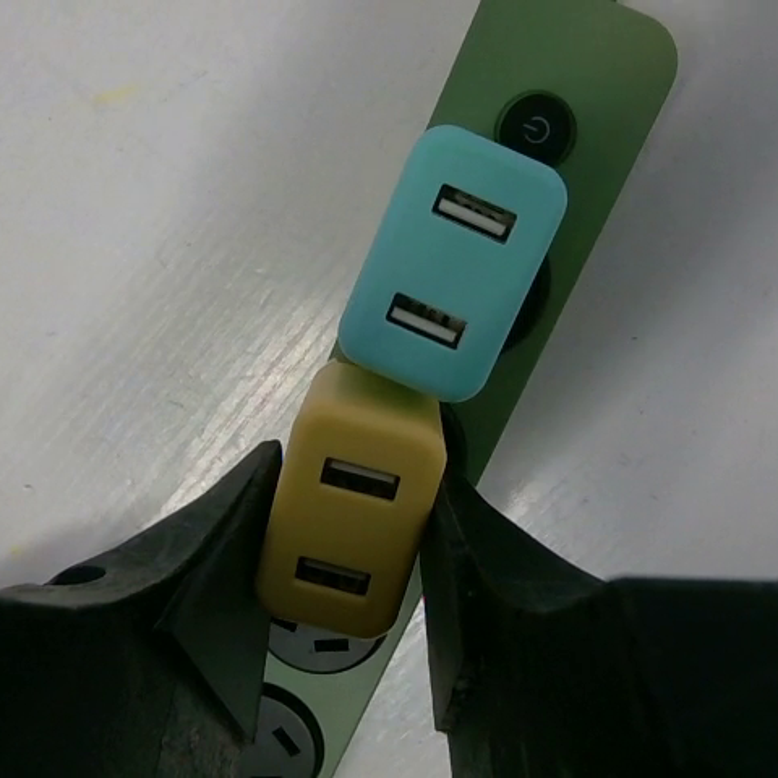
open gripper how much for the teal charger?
around 0.9 inches
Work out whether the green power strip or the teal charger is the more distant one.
the green power strip
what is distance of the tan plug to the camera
around 4.2 inches
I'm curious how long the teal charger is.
around 1.5 inches
